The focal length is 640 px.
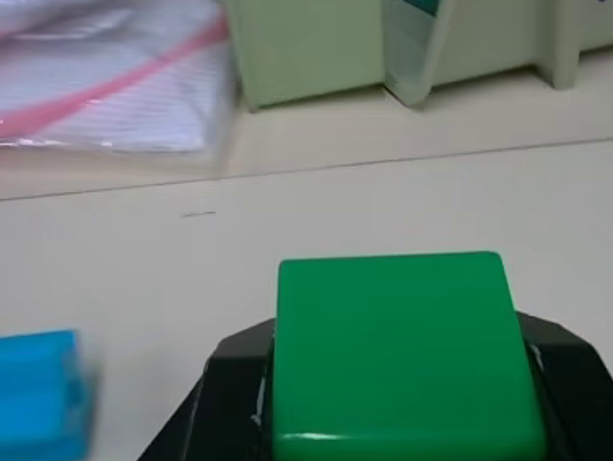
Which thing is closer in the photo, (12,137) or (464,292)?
(464,292)

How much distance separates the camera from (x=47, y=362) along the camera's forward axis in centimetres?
15.9

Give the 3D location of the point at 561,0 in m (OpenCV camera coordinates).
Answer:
(0.119, -0.106, 0.303)

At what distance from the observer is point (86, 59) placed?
32.8cm

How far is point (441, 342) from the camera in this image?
0.072 m

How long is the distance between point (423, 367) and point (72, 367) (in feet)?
0.408

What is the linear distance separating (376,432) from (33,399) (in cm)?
12.5

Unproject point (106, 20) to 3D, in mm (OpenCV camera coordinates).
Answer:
(-104, -108, 344)

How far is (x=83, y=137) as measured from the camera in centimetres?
30.4

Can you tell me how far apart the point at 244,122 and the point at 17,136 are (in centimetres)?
10.8

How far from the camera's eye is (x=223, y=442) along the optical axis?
0.060 metres

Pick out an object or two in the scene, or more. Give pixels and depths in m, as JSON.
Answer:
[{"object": "green block", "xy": [395, 388], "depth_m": 0.068}]

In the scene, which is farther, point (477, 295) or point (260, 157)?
point (260, 157)

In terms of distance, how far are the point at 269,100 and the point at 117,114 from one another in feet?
0.238

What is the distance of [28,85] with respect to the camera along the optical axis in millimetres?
318

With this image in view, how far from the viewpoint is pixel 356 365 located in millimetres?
70

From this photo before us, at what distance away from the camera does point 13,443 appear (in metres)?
0.155

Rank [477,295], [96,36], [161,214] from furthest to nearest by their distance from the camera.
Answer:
[96,36]
[161,214]
[477,295]
